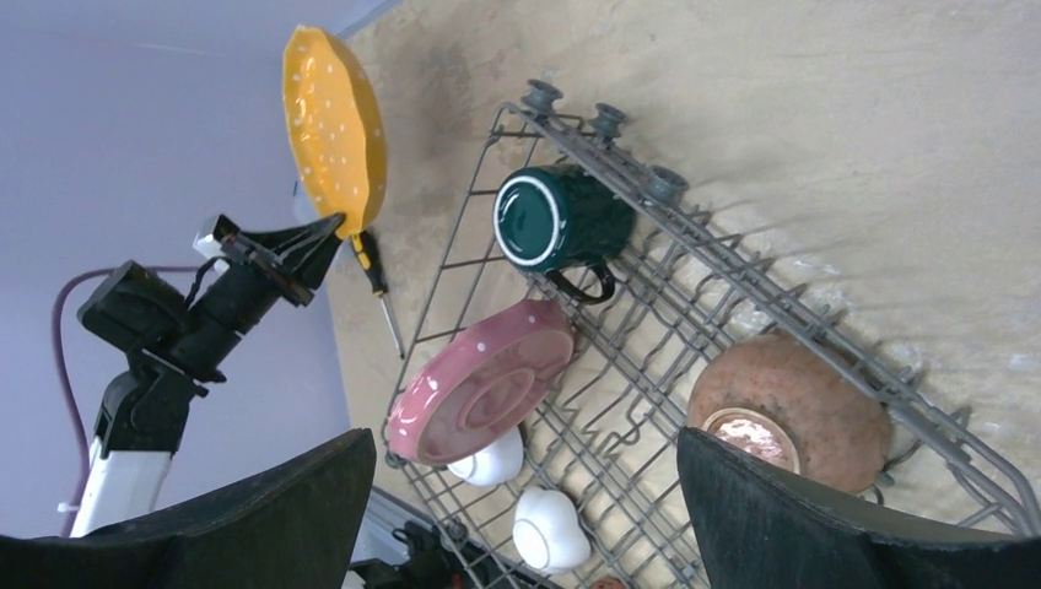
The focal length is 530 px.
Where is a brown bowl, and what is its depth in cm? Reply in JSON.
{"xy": [775, 401], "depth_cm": 33.1}
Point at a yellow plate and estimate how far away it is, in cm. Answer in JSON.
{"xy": [334, 122], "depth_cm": 50.7}
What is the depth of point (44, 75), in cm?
67.4
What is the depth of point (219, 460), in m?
0.834
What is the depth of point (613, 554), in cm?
55.0
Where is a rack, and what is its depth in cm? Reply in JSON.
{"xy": [699, 300], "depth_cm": 43.0}
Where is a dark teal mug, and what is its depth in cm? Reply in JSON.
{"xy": [561, 221], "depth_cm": 39.1}
